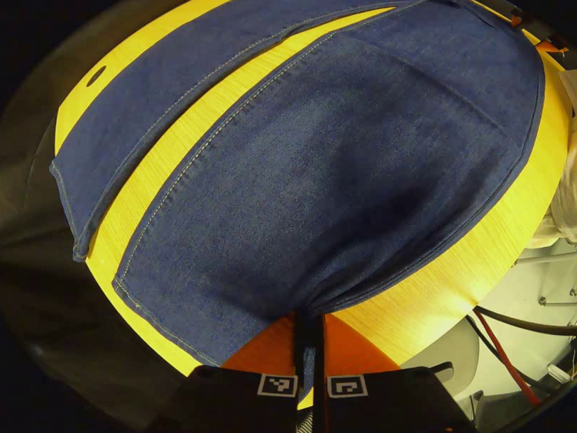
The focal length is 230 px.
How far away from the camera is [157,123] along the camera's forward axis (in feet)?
0.480

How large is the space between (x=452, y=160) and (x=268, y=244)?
0.122 metres

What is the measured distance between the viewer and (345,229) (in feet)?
0.383

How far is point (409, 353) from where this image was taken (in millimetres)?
107

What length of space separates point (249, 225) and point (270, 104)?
0.283ft

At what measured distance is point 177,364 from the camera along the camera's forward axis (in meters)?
0.145

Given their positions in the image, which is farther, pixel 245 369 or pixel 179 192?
pixel 179 192

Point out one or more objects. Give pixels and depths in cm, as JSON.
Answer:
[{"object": "yellow tabletop", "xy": [448, 275], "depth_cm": 10.4}]

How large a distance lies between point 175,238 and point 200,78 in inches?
5.50

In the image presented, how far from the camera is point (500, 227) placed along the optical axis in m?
0.097

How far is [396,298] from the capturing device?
0.361 feet

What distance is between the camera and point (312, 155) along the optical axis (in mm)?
120

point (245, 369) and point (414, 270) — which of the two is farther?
point (414, 270)

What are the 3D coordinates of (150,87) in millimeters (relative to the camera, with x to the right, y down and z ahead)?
(-136, -139, 153)

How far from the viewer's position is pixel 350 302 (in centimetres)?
11.3

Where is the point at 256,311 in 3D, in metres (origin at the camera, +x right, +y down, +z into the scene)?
(-0.020, 0.064, 0.125)

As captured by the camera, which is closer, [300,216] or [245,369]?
[245,369]

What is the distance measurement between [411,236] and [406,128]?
7.1 centimetres
